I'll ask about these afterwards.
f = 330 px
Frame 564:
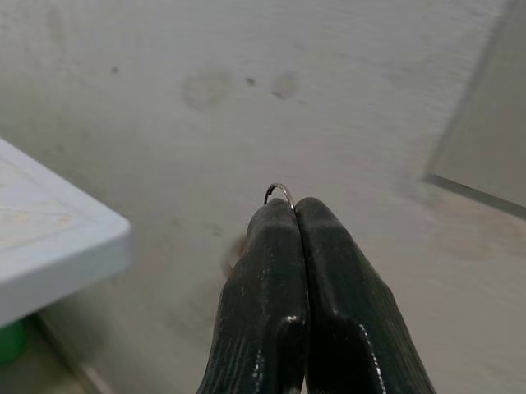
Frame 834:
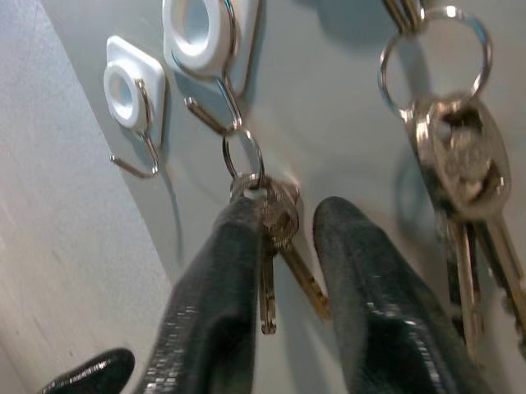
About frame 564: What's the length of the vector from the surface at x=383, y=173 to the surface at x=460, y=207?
My estimate is 0.061 m.
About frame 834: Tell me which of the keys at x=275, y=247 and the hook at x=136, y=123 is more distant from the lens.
That would be the hook.
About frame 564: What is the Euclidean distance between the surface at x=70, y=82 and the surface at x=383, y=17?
Roughly 0.516 m in a straight line.
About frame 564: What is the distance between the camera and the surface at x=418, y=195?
The surface at x=418, y=195 sits about 0.257 m away.
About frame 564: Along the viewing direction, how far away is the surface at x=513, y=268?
0.231 m or so.
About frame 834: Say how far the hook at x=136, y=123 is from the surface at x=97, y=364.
Roughly 0.128 m in a straight line.
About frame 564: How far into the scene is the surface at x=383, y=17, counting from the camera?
Roughly 0.245 m.
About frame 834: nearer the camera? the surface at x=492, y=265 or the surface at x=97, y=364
That would be the surface at x=492, y=265.
